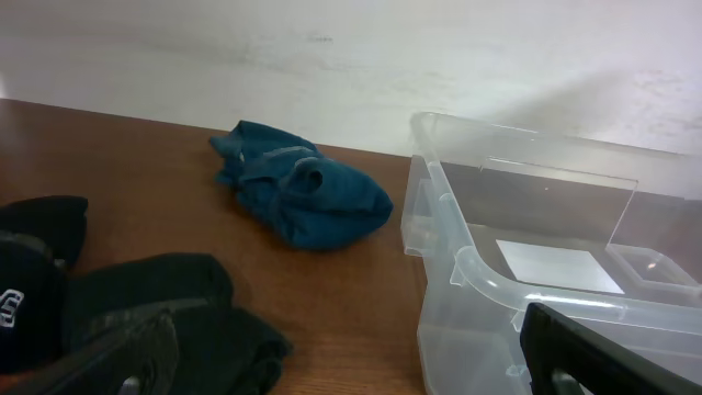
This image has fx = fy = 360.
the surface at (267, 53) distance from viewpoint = 21.9 in.
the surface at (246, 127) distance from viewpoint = 18.8 in.
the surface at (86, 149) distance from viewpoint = 19.4 in.
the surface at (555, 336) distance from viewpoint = 3.1 in.
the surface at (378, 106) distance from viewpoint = 23.5 in.
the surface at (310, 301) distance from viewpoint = 12.7 in.
